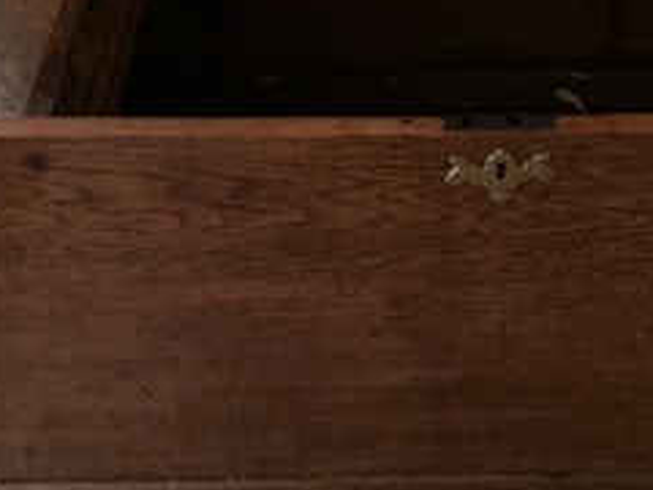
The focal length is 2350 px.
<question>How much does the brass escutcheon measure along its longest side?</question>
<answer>0.08 meters</answer>
